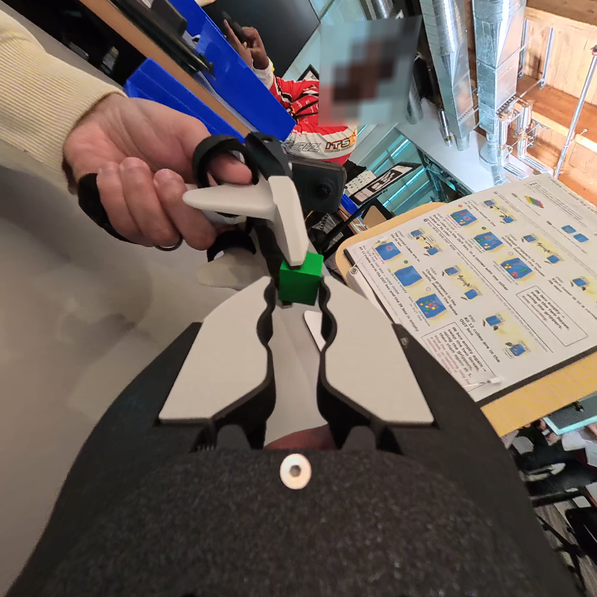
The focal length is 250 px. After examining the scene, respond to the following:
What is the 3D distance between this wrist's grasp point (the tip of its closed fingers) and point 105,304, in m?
0.186

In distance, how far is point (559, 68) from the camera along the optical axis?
9.768 feet

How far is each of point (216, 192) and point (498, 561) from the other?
156 mm

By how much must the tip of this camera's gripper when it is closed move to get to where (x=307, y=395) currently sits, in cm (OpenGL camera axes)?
(1.3, -14.3, -19.9)

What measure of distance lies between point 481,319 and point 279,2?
4.281 m

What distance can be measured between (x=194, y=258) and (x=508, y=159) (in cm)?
579.8

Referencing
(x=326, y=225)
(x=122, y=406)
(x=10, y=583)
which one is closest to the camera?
(x=122, y=406)

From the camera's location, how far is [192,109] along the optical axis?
1.606 feet

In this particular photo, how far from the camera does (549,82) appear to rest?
3.212 m

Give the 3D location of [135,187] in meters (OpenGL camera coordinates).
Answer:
(-0.099, 0.068, -0.153)

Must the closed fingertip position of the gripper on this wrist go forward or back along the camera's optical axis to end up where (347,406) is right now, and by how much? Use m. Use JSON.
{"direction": "back", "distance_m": 0.077}

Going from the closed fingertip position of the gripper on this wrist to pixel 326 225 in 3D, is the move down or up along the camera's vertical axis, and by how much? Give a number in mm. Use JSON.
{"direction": "up", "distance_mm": 994}

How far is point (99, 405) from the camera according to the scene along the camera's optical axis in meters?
0.174

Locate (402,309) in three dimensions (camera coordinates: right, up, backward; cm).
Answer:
(15.3, -1.6, -36.7)

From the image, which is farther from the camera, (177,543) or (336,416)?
(336,416)

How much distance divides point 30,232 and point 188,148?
16.4 centimetres

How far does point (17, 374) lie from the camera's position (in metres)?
0.155

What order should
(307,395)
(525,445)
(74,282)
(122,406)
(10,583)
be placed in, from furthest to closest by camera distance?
(525,445), (307,395), (74,282), (10,583), (122,406)

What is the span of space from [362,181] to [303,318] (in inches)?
61.25

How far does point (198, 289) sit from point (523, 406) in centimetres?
41.7

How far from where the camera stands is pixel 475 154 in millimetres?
4695

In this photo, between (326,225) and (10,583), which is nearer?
(10,583)

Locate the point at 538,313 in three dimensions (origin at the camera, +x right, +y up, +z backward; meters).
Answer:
(0.323, -0.020, -0.338)

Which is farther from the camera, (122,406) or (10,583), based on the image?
(10,583)

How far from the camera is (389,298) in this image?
1.239ft

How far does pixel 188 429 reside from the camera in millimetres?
60

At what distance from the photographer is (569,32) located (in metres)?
2.623
